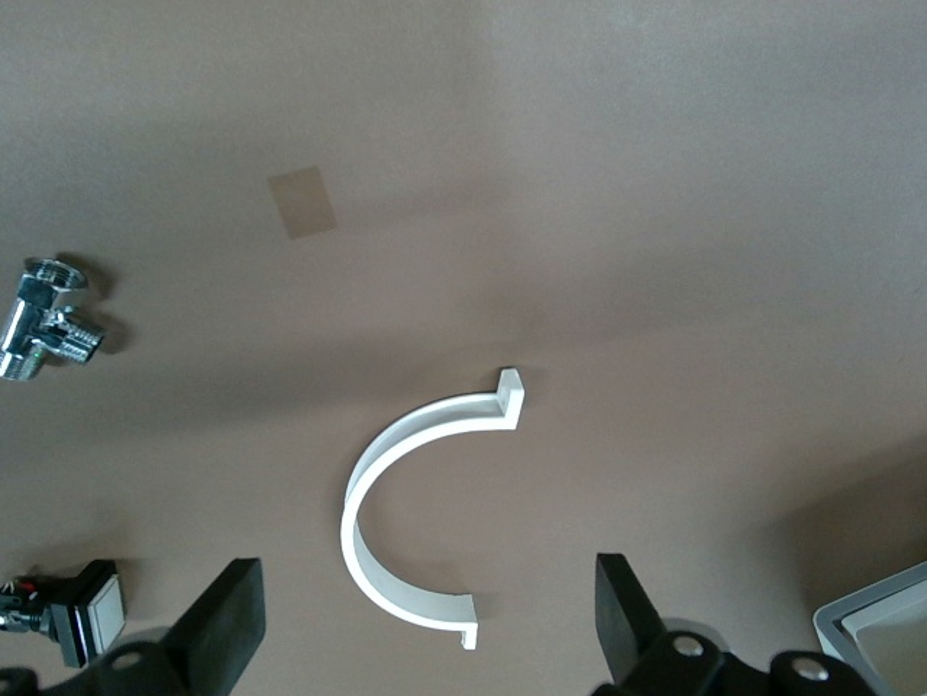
Please check if the fingers are aligned to the white curved clip @ x=471, y=412 within 10 mm. Return JSON.
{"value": false}
By how much should the gripper move forward to bring its tips level with the white curved clip @ x=471, y=412 in mm? Return JSON.
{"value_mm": 144}
